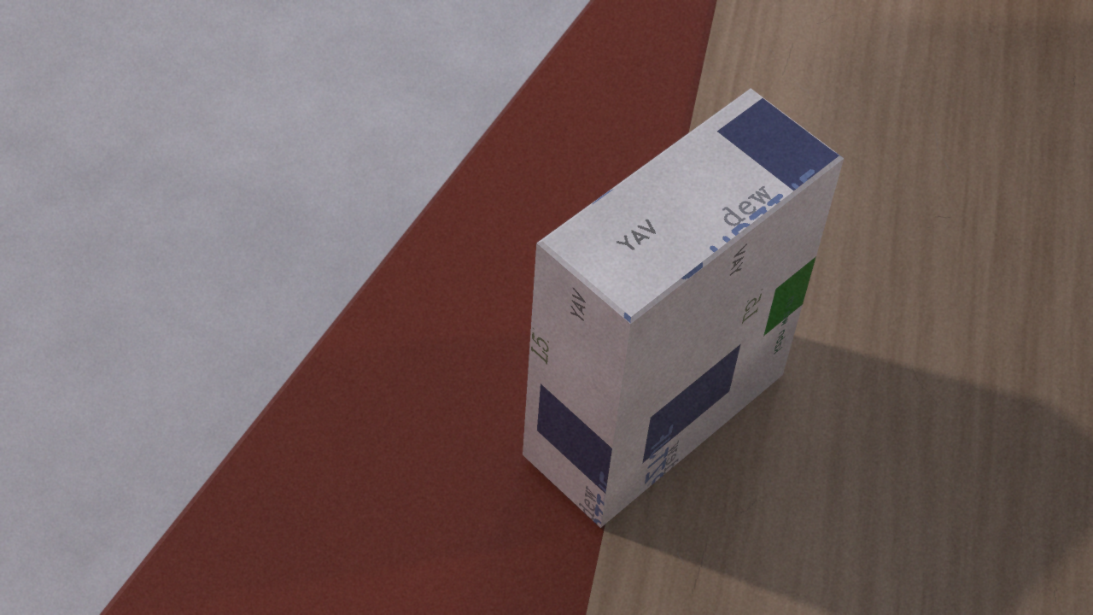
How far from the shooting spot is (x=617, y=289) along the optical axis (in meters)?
0.341

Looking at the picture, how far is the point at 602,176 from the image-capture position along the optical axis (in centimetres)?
47.1

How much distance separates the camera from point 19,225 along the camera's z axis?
4.447ft

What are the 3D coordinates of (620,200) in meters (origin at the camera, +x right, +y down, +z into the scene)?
(0.015, -0.022, 0.355)

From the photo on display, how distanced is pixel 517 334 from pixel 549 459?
4.6 centimetres

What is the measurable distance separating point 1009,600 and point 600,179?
0.510 feet

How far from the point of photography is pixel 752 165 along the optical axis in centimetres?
36.2

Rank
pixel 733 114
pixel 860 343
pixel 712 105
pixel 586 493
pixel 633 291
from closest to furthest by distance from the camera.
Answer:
pixel 633 291
pixel 733 114
pixel 586 493
pixel 860 343
pixel 712 105

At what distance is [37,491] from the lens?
1218mm

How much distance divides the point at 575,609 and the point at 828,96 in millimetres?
176

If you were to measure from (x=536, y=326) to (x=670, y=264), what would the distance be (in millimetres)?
38

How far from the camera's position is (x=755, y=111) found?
37.1 cm

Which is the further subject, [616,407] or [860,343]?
[860,343]

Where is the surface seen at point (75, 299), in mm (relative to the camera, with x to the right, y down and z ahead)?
(-359, -6, 1316)

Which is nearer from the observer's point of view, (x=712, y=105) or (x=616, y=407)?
(x=616, y=407)

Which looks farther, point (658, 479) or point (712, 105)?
point (712, 105)

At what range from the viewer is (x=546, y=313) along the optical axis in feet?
1.189

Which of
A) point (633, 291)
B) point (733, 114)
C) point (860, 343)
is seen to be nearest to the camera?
point (633, 291)

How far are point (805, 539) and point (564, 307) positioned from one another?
9.4 cm

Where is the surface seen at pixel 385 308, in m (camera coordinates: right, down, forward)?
(-0.041, 0.000, 0.442)

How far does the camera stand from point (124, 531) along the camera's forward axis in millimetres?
1203

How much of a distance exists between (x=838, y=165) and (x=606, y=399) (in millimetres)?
70

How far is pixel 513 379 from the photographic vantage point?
1.415 ft
